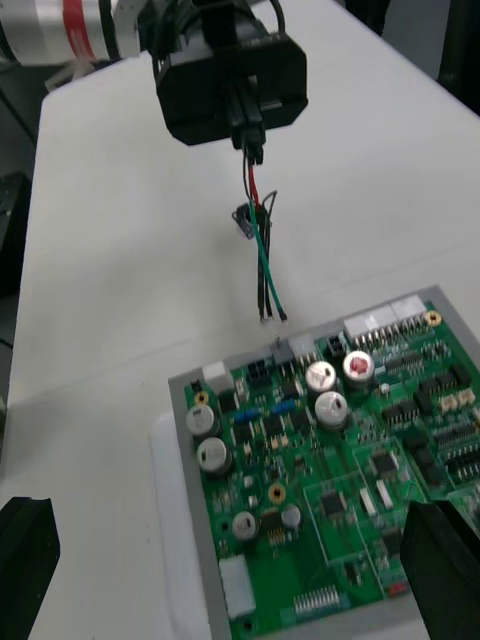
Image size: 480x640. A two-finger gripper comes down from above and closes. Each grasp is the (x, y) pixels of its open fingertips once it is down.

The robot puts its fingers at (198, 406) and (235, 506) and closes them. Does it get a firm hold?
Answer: No

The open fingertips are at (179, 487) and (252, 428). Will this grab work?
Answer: Yes

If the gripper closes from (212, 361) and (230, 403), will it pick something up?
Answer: Yes

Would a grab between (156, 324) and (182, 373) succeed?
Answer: No

